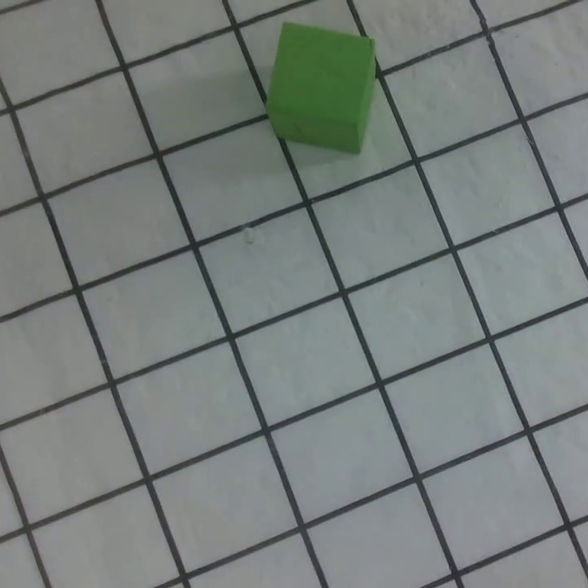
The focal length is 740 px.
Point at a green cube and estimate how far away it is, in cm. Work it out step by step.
Position in the image: (321, 86)
Edges: (271, 77), (370, 97)
Span in the image = sqrt((370 - 271)**2 + (97 - 77)**2) = 101 px
Physical span ~ 3.7 cm
Distance from the camera = focal length * physical span / span in the image = 740 * 3.7 / 101 = 27.1 cm
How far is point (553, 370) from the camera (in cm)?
29.5
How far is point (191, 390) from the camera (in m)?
0.288
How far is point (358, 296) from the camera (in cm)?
29.6
